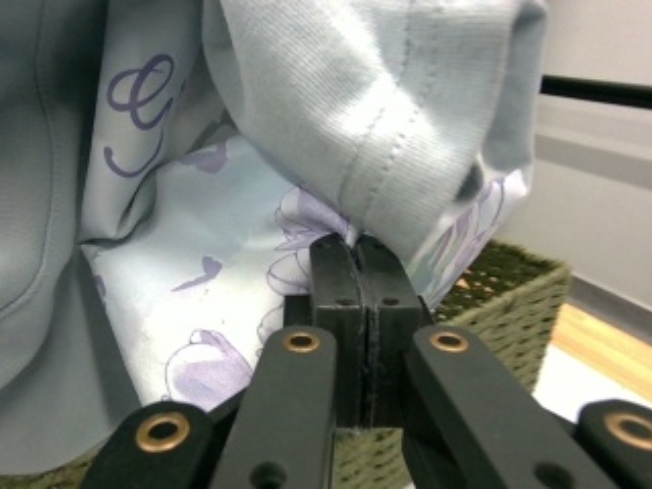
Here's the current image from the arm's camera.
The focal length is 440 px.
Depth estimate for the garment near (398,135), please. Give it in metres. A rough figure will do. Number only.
0.09
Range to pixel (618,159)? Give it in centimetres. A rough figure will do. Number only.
122
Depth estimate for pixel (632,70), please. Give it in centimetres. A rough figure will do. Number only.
113
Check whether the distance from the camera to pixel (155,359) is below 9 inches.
yep
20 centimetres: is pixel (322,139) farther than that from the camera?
nope
